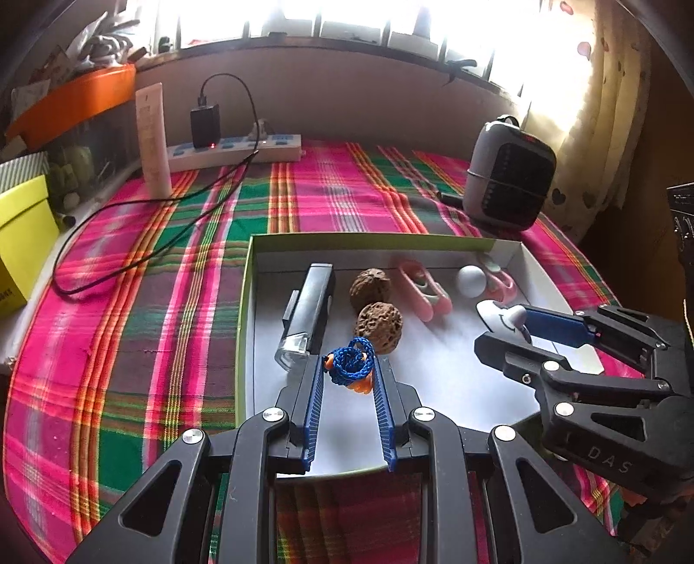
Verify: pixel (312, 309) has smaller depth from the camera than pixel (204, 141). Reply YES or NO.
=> YES
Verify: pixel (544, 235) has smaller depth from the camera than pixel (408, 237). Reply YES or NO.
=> NO
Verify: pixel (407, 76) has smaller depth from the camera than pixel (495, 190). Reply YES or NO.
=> NO
